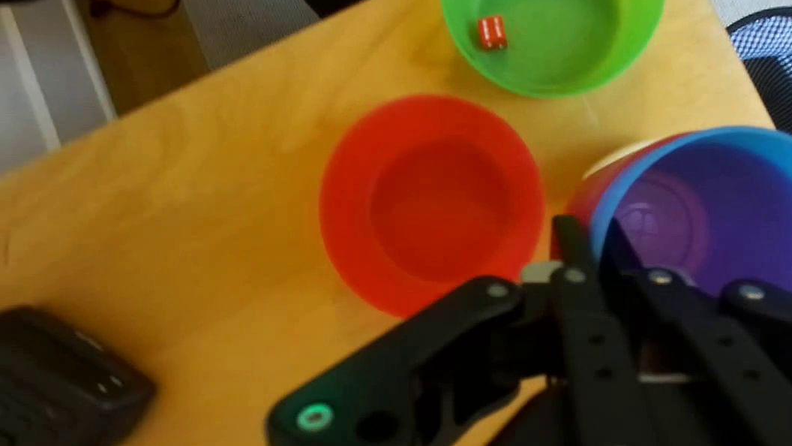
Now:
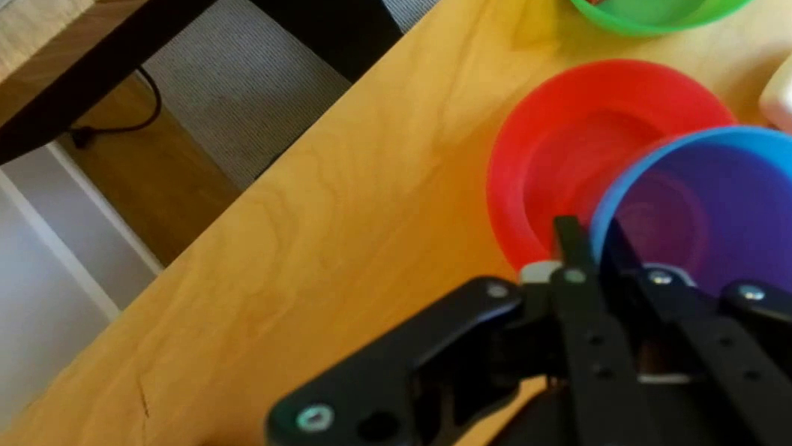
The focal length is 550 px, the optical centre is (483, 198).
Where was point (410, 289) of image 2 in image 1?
[257, 233]
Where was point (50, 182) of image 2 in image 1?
[52, 36]
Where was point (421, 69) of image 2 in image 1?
[331, 52]
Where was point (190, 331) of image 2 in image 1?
[65, 204]
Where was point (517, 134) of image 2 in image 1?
[373, 132]
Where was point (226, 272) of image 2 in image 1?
[111, 166]
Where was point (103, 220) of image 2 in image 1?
[91, 90]
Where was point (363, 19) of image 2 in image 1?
out of view
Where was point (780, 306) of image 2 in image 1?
on the gripper
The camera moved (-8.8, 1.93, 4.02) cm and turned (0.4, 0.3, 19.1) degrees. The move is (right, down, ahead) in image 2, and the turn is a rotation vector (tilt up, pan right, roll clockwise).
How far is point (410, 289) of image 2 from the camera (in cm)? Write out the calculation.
In image 1: (257, 233)
Lens distortion: small
With the camera's turn undone = (257, 233) rotated by (-0.4, -0.3, -19.1) degrees = (278, 310)
Shift in x = 278 - 410 = -132 px
Pixels from centre = 278 - 483 = -205 px
Depth = (focal length * move right - pixels from centre * move ahead) / shift = (550 * (-8.8) - (-205) * 4.02) / (-132) = (-4840 - (-824.1)) / (-132) = -4015.9 / (-132) = 30.4 cm
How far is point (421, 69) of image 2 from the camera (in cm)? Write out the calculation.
In image 1: (331, 52)
Lens distortion: small
With the camera's turn undone = (331, 52) rotated by (-0.4, -0.3, -19.1) degrees = (289, 114)
Shift in x = 289 - 421 = -132 px
Pixels from centre = 289 - 483 = -194 px
Depth = (focal length * move right - pixels from centre * move ahead) / shift = (550 * (-8.8) - (-194) * 4.02) / (-132) = (-4840 - (-779.88)) / (-132) = -4060.12 / (-132) = 30.8 cm
